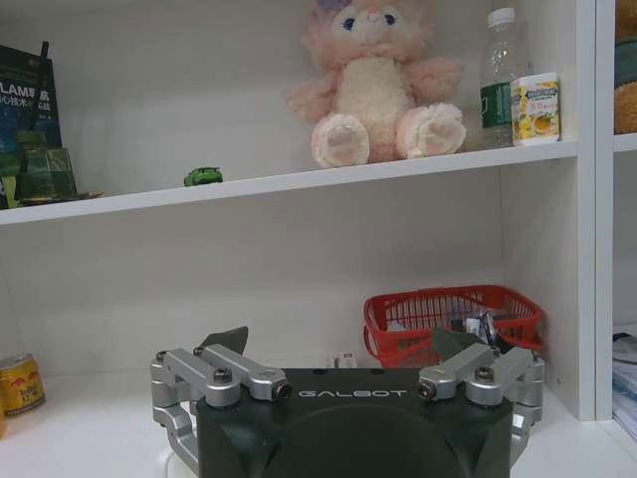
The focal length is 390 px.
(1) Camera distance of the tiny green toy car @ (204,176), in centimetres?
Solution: Roughly 52 centimetres.
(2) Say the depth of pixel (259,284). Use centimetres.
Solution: Somewhere near 74 centimetres.
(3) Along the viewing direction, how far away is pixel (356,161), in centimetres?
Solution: The camera is 48 centimetres from pixel (356,161).
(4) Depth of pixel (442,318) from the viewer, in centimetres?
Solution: Around 70 centimetres.
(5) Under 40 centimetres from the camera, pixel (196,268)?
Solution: No
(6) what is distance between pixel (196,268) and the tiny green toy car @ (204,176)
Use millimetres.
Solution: I get 277 millimetres.
